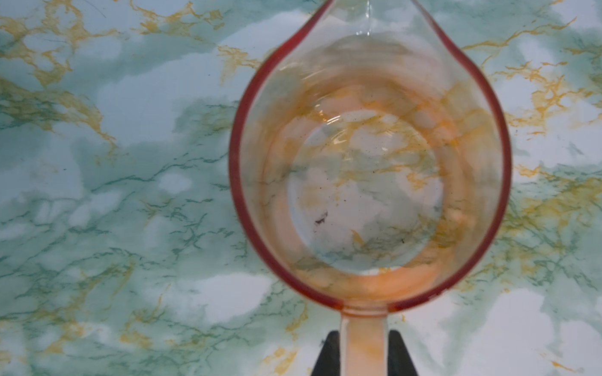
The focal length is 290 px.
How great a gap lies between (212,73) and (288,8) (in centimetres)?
5.9

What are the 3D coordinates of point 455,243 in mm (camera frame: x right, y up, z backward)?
(85, -28, -144)

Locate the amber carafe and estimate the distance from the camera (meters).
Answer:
(369,143), 0.160 meters

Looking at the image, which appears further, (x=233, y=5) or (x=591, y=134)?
(x=233, y=5)

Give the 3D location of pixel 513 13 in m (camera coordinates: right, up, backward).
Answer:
(0.128, 0.100, -0.150)

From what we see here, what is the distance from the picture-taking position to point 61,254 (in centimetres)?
19.0

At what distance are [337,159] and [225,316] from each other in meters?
0.100

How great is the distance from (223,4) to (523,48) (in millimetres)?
185

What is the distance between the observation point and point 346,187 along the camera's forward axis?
0.160 metres

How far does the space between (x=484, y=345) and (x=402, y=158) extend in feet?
0.337

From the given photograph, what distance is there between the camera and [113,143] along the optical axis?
0.192m

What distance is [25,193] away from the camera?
199mm

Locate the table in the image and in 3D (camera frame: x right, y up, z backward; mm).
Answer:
[66,209], at (-126, -11, -192)

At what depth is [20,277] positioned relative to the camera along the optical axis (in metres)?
0.193

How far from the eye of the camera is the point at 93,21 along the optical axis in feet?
0.671

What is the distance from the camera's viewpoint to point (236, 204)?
0.565 ft

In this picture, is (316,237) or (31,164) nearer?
(316,237)

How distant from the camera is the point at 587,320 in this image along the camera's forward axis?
0.409ft

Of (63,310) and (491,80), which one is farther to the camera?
(63,310)
